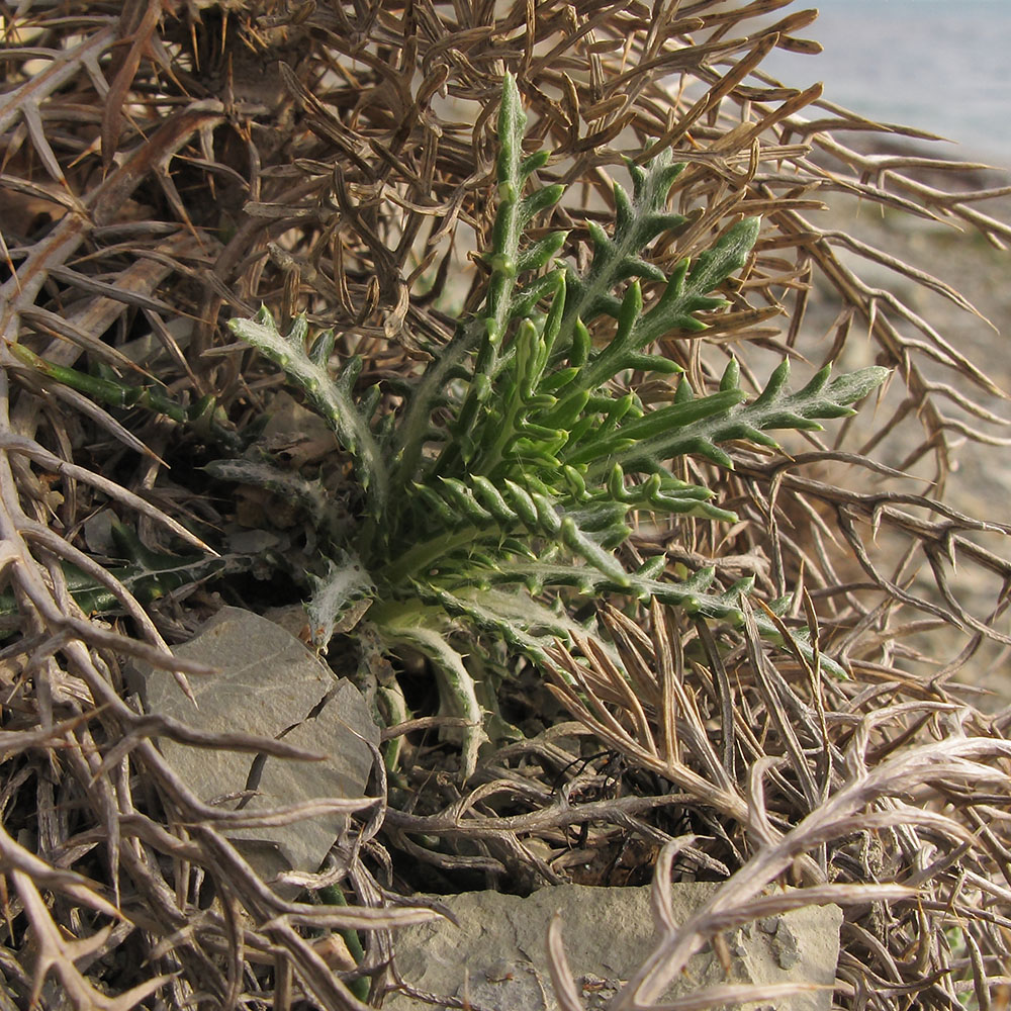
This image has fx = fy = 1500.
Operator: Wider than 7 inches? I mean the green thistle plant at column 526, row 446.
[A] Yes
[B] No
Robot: B
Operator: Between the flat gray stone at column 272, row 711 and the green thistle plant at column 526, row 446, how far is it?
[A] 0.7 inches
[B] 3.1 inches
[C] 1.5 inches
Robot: B
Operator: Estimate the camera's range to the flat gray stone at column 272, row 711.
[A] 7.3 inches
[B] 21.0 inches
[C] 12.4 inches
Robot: C
